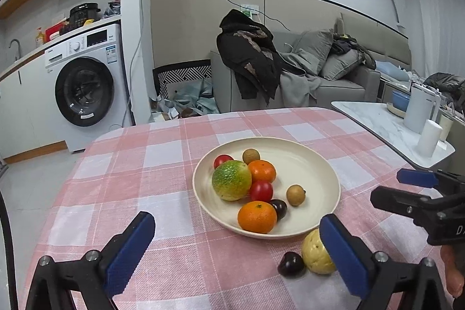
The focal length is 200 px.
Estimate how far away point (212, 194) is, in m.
0.257
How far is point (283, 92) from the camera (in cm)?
115.0
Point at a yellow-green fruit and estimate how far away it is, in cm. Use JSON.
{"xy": [316, 257], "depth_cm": 14.5}
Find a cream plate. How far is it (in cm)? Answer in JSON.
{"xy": [310, 177], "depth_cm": 28.5}
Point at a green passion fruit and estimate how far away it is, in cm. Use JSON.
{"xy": [232, 180], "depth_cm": 22.1}
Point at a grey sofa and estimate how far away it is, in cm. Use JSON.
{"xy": [339, 83], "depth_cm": 130.0}
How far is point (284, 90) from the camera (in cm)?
114.4
